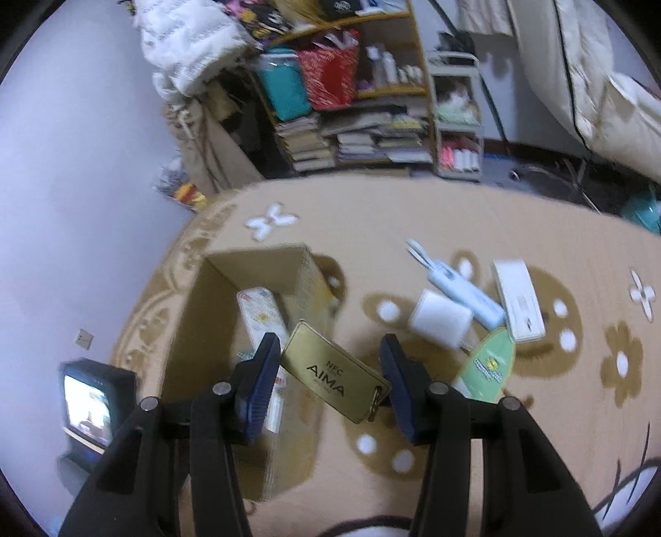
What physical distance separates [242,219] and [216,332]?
11.07 inches

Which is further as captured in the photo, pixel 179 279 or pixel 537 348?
pixel 179 279

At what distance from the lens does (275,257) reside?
0.909 feet

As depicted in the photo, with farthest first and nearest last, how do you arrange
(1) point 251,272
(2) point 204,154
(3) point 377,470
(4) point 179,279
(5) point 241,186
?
(5) point 241,186 → (2) point 204,154 → (4) point 179,279 → (1) point 251,272 → (3) point 377,470

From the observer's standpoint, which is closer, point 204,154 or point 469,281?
point 469,281

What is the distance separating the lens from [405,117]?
893 millimetres

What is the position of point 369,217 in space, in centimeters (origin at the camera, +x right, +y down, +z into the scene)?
(6.5, -9.3, 40.4)

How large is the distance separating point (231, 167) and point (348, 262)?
3.352ft

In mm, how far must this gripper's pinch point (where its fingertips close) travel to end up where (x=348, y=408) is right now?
38

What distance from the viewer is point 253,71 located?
75.4cm

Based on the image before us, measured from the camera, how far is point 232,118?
3.224ft

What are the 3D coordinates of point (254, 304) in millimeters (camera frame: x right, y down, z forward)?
(-93, 37, 304)

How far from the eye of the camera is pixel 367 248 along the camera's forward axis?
369 millimetres

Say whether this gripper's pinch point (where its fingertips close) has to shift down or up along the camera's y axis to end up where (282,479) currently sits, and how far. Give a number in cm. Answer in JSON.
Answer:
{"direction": "down", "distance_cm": 13.0}

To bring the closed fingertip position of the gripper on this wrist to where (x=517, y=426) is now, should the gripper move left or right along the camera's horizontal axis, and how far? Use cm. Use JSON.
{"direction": "right", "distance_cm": 5.7}

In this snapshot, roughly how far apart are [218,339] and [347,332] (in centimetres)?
17.0

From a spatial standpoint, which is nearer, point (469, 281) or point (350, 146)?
point (469, 281)

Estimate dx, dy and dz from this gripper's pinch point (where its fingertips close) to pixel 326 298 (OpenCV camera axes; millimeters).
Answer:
(-4, -7, 177)

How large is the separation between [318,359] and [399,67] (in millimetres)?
1130

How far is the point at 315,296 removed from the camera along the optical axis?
0.265m

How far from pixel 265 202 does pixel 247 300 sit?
286 mm

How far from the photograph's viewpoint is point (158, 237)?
112.2 cm

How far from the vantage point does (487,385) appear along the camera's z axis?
22.0 cm

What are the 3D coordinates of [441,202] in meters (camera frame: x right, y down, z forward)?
(0.185, -0.119, 0.382)

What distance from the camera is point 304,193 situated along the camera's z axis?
19.50 inches

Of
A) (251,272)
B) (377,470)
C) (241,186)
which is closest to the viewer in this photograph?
(377,470)

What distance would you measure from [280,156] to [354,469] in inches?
50.57
